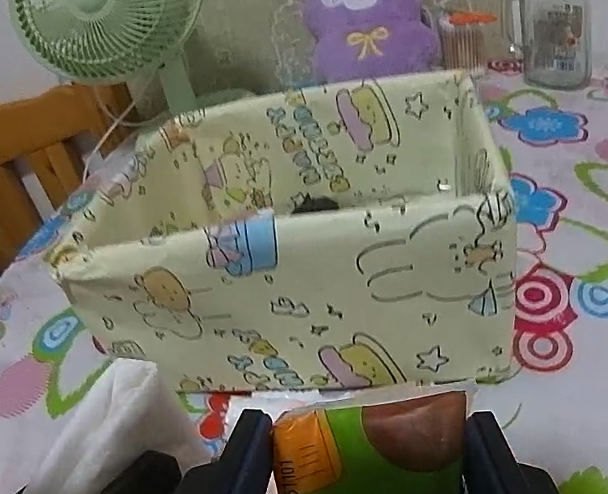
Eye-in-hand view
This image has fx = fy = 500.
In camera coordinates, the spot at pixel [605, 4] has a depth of 51.5 cm.
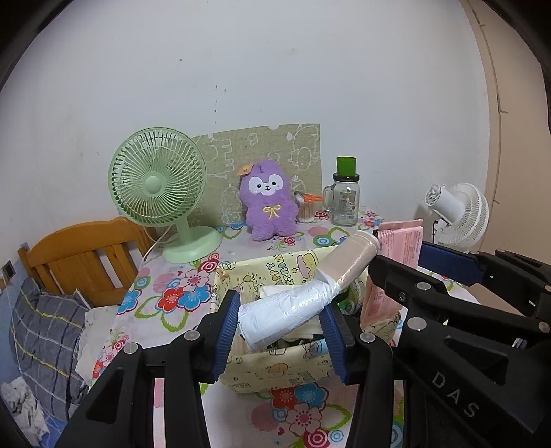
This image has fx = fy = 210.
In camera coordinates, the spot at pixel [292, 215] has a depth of 54.7 cm.
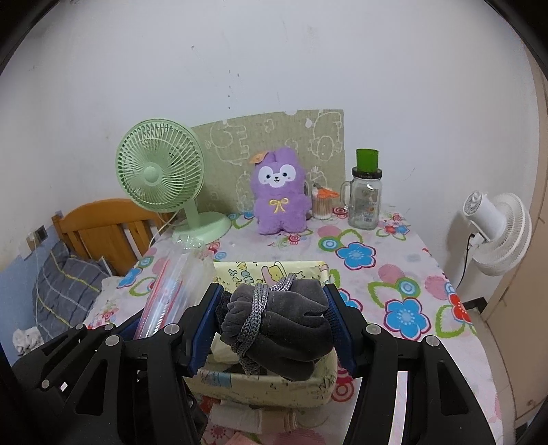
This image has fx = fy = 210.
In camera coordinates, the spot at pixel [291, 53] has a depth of 39.4 cm.
